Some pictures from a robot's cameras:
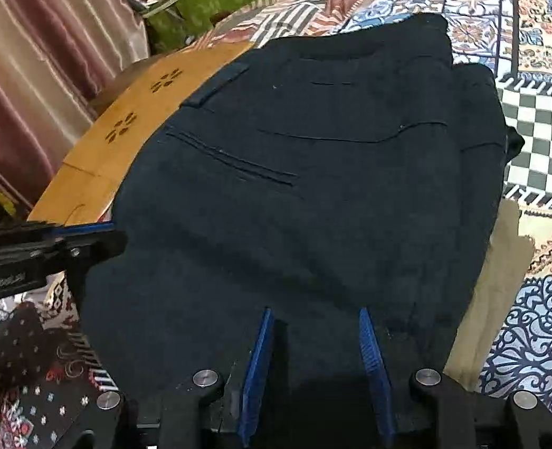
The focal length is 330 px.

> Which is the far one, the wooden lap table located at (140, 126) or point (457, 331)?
The wooden lap table located at (140, 126).
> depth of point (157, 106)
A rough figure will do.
0.56 metres.
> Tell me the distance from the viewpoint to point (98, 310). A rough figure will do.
0.17 metres.
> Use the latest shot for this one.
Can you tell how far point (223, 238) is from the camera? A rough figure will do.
0.16 metres.
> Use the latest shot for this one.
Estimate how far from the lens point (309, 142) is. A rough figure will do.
0.18 metres.
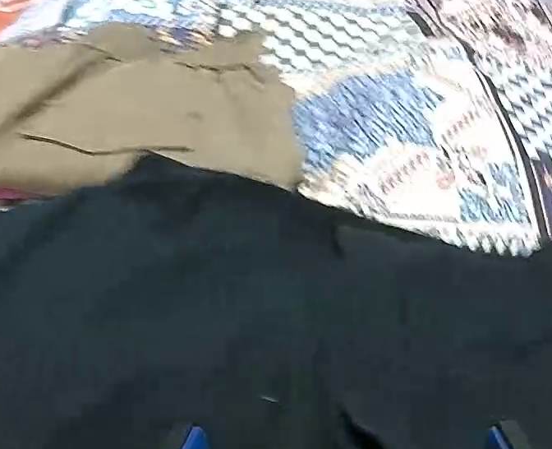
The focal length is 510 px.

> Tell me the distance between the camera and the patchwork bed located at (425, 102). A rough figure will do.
0.35 metres.
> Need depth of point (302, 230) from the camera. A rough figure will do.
0.24 metres.
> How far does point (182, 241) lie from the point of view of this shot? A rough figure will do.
0.22 metres.
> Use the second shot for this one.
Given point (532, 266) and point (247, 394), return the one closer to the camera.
Point (247, 394).
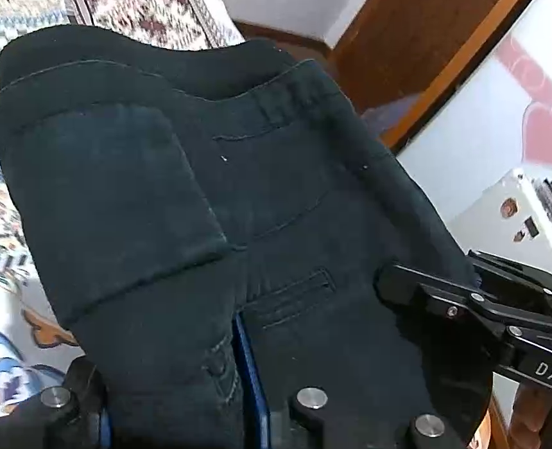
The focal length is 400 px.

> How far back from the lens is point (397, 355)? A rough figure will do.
0.17 metres.
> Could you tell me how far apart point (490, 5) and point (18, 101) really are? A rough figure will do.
2.05 metres.
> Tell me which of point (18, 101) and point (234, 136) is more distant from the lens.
Point (234, 136).
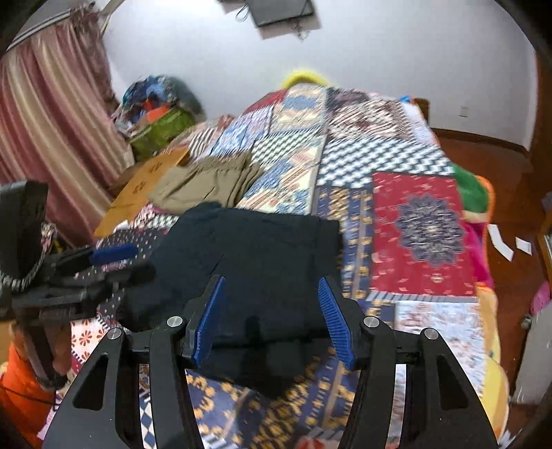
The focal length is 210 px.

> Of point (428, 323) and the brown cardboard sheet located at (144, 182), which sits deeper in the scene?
The brown cardboard sheet located at (144, 182).
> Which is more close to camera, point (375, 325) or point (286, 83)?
Point (375, 325).
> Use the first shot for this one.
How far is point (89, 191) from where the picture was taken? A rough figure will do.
0.50 metres.
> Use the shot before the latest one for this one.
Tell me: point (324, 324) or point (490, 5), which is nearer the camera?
Point (324, 324).
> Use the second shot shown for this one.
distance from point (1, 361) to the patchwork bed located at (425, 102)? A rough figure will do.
0.32 metres.
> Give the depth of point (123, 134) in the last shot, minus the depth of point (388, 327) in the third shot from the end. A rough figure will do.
1.22 metres.
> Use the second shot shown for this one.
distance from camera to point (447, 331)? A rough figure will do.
0.20 metres.
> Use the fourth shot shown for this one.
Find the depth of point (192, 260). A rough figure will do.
0.24 metres.
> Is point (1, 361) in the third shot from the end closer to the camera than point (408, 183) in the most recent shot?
Yes.
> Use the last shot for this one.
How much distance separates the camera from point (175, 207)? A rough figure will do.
0.45 metres.
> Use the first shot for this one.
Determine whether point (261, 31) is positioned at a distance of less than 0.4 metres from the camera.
No.
